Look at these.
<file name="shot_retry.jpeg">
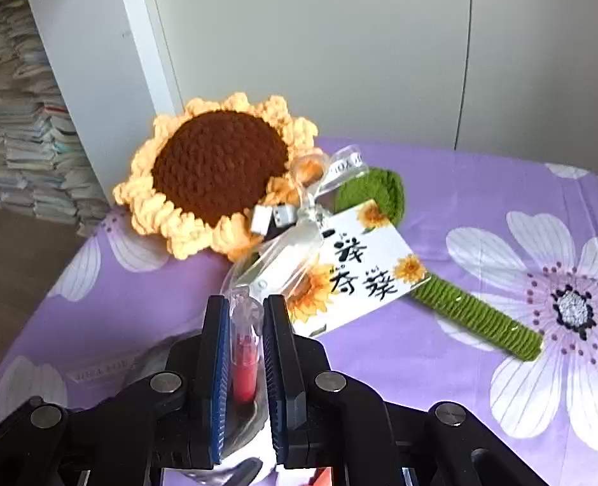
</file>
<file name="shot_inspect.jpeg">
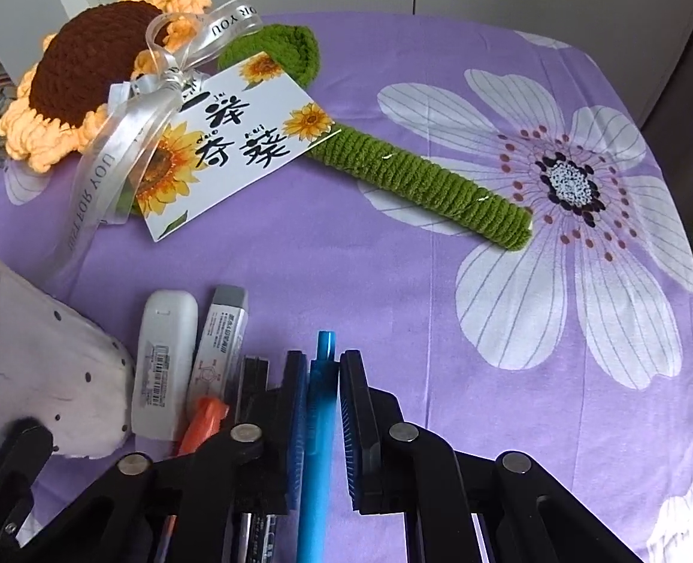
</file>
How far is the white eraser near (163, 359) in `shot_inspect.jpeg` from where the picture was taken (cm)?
about 13.9 centimeters
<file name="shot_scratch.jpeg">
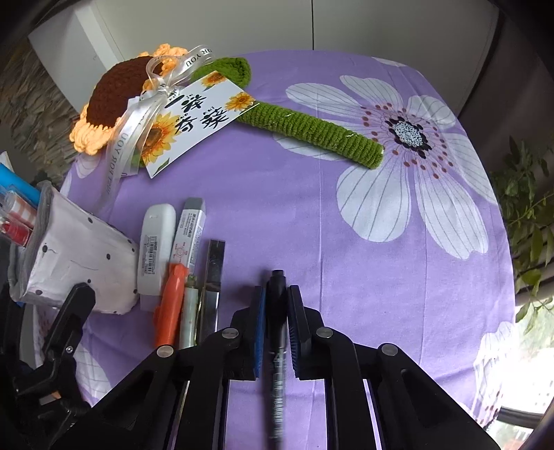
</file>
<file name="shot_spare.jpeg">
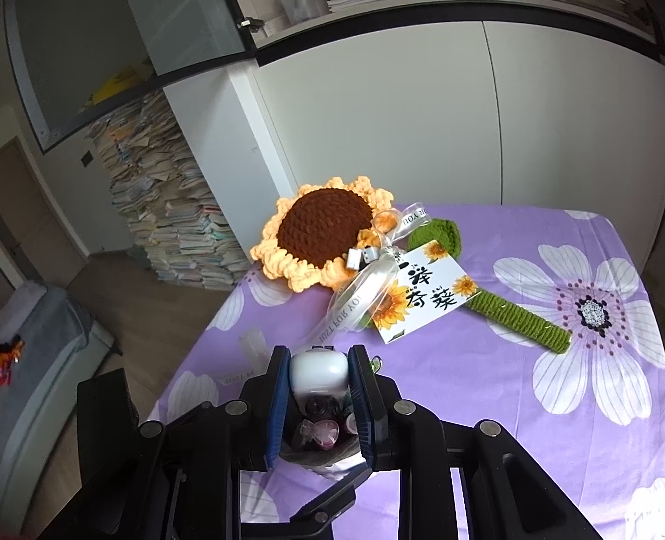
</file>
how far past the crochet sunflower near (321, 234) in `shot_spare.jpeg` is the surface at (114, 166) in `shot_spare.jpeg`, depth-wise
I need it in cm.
about 64.3 centimeters
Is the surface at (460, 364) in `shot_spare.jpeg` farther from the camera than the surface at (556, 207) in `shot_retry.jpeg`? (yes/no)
no
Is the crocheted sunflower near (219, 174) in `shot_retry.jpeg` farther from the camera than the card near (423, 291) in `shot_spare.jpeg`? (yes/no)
yes
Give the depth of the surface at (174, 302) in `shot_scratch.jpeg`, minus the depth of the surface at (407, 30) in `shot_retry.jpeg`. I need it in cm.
-40.2 centimeters
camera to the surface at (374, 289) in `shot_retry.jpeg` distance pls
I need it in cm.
about 28.5 centimeters
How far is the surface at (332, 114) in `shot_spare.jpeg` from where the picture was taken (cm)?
about 57.4 centimeters
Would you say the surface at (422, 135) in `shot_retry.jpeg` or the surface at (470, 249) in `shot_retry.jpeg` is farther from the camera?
the surface at (422, 135) in `shot_retry.jpeg`
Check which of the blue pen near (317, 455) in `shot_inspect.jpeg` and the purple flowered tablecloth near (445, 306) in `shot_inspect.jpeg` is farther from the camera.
the purple flowered tablecloth
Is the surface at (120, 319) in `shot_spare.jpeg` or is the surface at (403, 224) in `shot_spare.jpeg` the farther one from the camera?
the surface at (120, 319) in `shot_spare.jpeg`
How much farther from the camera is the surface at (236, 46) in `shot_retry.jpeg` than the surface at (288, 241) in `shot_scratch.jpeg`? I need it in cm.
45.2 centimeters
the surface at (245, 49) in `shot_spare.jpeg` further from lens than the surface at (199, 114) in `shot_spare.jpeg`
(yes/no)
no
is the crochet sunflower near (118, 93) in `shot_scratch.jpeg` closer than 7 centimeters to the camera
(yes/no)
no
